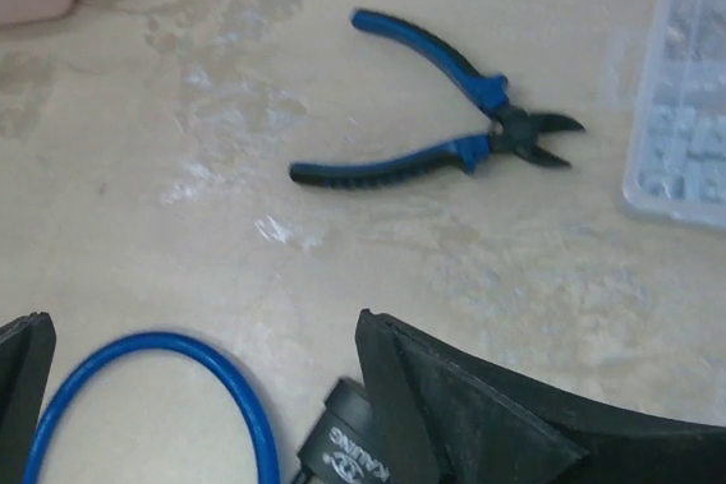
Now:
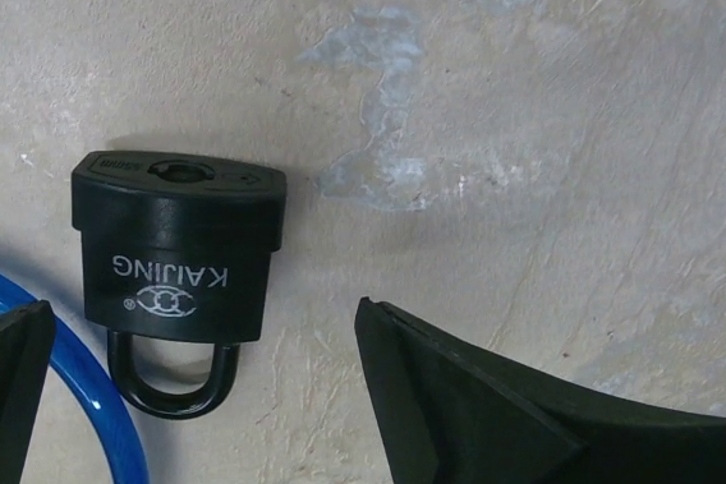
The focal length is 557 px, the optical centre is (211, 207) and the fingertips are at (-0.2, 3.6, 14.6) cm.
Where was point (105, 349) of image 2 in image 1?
[292, 475]
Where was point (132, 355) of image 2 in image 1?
out of view
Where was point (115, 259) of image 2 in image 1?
[333, 429]
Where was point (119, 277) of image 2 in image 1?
[330, 441]
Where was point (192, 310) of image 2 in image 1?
[358, 483]
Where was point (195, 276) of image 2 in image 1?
[370, 462]
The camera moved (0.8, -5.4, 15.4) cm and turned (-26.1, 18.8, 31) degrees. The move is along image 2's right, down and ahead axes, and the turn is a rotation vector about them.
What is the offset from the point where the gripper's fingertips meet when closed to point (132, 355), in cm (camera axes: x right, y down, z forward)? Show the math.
In image 1: out of view, so can't triangulate
Estimated depth ~ 18.0 cm
Right of the camera = (x - centre x) * depth / focal length = (132 - 211) * 18.0 / 557 = -2.6 cm
Down from the camera = (y - centre y) * depth / focal length = (355 - 207) * 18.0 / 557 = 4.8 cm
Offset = (right, down, depth) - fingertips = (-2.6, 4.8, 18.0) - (-0.2, 3.6, 14.6) = (-2.4, 1.2, 3.4) cm
Between the fingers? no
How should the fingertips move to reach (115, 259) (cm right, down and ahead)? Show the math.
In image 1: (333, 429)
Lens distortion: small
Without the rotation = (333, 429) rotated by (26.1, -18.8, -31) degrees = (175, 133)
Disparity in y = 133 - 259 = -126 px
Pixels from centre = 133 - 207 = -74 px
Depth = (focal length * move down - pixels from centre * move ahead) / disparity = (557 * (-5.4) - (-74) * 15.4) / (-126) = (-3007.8 - (-1139.6)) / (-126) = -1868.2 / (-126) = 14.8 cm
Right of the camera = (x - centre x) * depth / focal length = (115 - 211) * 14.8 / 557 = -2.6 cm
Down from the camera = (y - centre y) * depth / focal length = (259 - 207) * 14.8 / 557 = 1.4 cm
Offset = (right, down, depth) - fingertips = (-2.6, 1.4, 14.8) - (-0.2, 3.6, 14.6) = (-2.4, -2.2, 0.2) cm
Between the fingers? no
